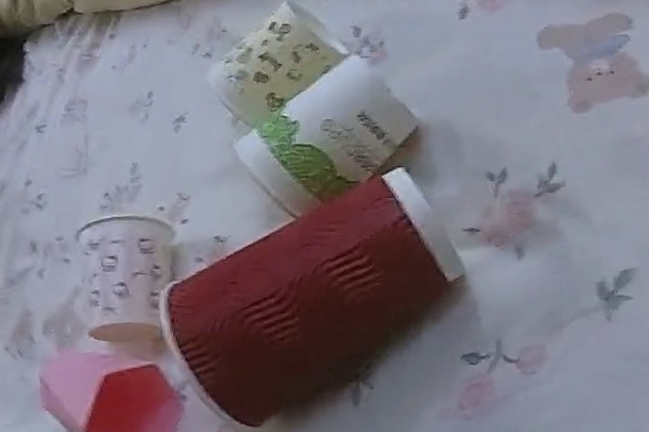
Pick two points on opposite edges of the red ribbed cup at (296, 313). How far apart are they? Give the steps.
Actual size: about 12.6 cm
Opposite edges: (189, 372), (444, 234)
Apparent size = sqrt((444 - 189)^2 + (372 - 234)^2) = 290 px
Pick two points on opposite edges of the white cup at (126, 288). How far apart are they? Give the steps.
Actual size: about 8.3 cm
Opposite edges: (126, 214), (126, 341)
Apparent size = 341 - 214 = 127 px
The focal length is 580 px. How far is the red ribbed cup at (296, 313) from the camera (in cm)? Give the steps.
Distance = focal length * actual size / apparent size = 580 * 12.6 / 290 = 25.2 cm
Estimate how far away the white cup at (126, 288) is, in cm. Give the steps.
Distance = focal length * actual size / apparent size = 580 * 8.3 / 127 = 37.9 cm
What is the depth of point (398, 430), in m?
0.259
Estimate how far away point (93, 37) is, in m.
0.692
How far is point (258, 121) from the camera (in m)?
0.352
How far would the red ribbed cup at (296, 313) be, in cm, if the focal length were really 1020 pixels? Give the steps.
Distance = focal length * actual size / apparent size = 1020 * 12.6 / 290 = 44.3 cm
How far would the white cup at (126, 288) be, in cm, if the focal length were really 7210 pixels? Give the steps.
Distance = focal length * actual size / apparent size = 7210 * 8.3 / 127 = 471.2 cm
